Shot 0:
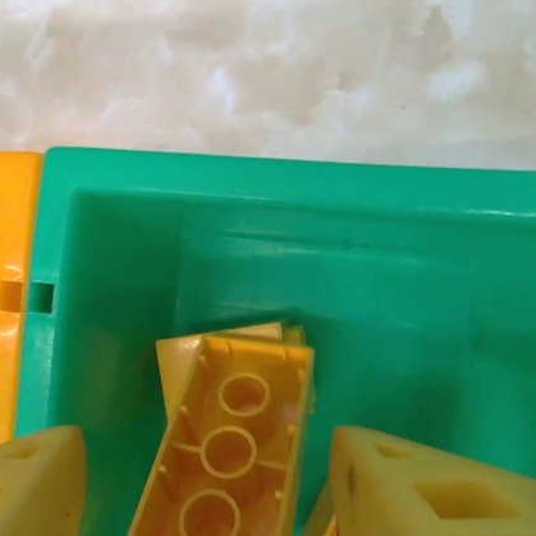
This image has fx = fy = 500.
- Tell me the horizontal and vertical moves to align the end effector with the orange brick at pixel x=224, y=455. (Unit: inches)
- 0.2 inches to the right and 0.7 inches down in the gripper's frame.
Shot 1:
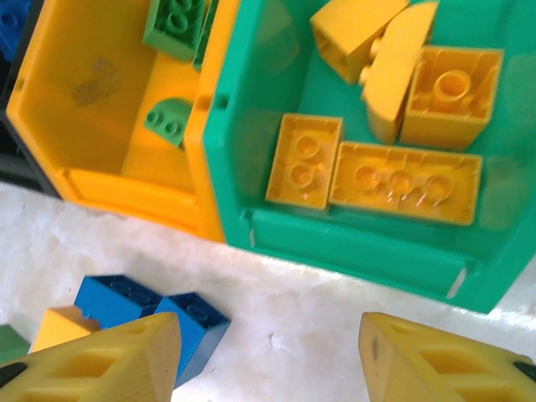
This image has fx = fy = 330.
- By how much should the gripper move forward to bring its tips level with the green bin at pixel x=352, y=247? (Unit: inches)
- It's 2.0 inches.
